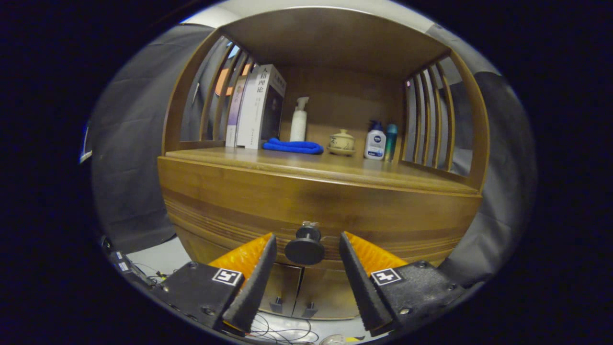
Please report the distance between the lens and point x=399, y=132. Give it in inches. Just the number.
17.1
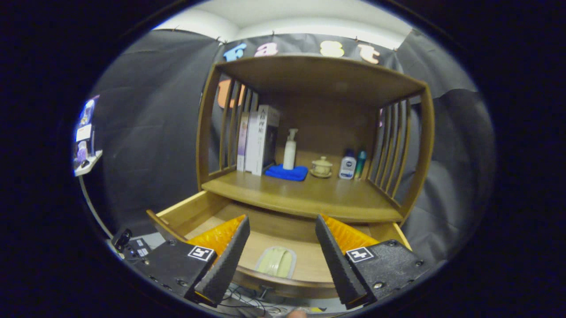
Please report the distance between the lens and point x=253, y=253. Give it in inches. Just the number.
9.4
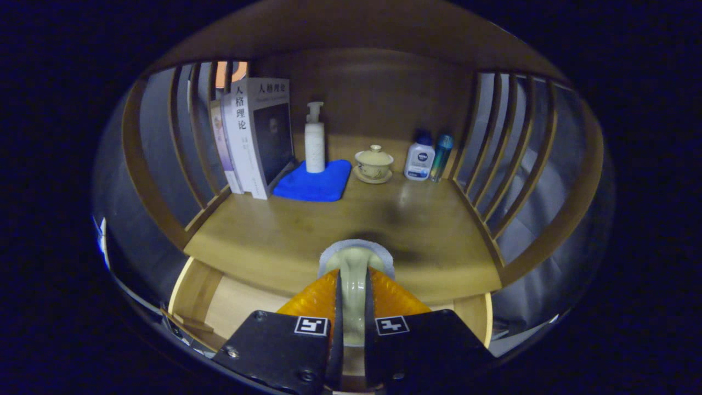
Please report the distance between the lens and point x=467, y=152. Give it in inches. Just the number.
13.1
